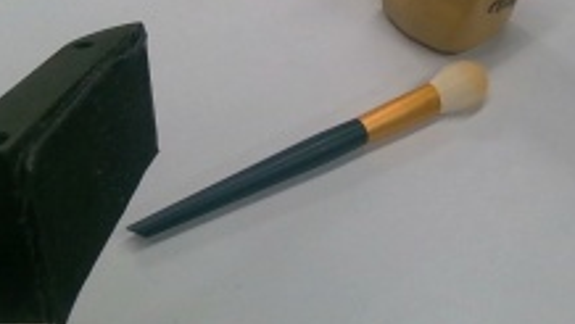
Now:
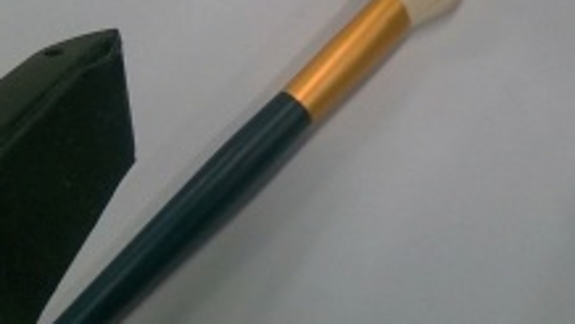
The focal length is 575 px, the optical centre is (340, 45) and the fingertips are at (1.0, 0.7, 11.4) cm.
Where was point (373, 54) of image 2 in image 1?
[413, 117]
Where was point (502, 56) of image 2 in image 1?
[502, 145]
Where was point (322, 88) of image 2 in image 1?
[379, 123]
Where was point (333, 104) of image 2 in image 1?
[381, 139]
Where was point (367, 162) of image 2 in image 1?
[396, 178]
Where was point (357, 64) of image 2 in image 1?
[402, 119]
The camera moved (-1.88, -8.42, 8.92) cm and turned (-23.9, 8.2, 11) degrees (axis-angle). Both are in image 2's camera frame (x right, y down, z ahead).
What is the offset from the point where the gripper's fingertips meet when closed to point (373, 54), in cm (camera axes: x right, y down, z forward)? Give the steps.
In image 1: (413, 117)
Lens distortion: small
Corrected for the turn = (413, 117) rotated by (23.9, -8.2, -11) degrees = (320, -135)
Shift in y = -135 - 54 = -189 px
Pixels from centre = -135 - 45 = -180 px
Depth = (focal length * move down - pixels from centre * move ahead) / shift = (575 * (-8.42) - (-180) * 8.92) / (-189) = (-4841.5 - (-1605.6)) / (-189) = -3235.9 / (-189) = 17.1 cm
Right of the camera = (x - centre x) * depth / focal length = (373 - 340) * 17.1 / 575 = 1.0 cm
Down from the camera = (y - centre y) * depth / focal length = (54 - 45) * 17.1 / 575 = 0.3 cm
From the fingertips = (right, down, depth) - fingertips = (1.0, 0.3, 17.1) - (1.0, 0.7, 11.4) = (0.0, -0.4, 5.7) cm
Would the fingertips close on that exact spot? no
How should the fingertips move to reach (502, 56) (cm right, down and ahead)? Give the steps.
In image 1: (502, 145)
Lens distortion: small
Corrected for the turn = (502, 145) rotated by (23.9, -8.2, -11) degrees = (411, -122)
Shift in y = -122 - 56 = -178 px
Pixels from centre = -122 - 45 = -167 px
Depth = (focal length * move down - pixels from centre * move ahead) / shift = (575 * (-8.42) - (-167) * 8.92) / (-178) = (-4841.5 - (-1489.64)) / (-178) = -3351.86 / (-178) = 18.8 cm
Right of the camera = (x - centre x) * depth / focal length = (502 - 340) * 18.8 / 575 = 5.3 cm
Down from the camera = (y - centre y) * depth / focal length = (56 - 45) * 18.8 / 575 = 0.4 cm
From the fingertips = (right, down, depth) - fingertips = (5.3, 0.4, 18.8) - (1.0, 0.7, 11.4) = (4.3, -0.3, 7.4) cm
Would the fingertips close on that exact spot? no
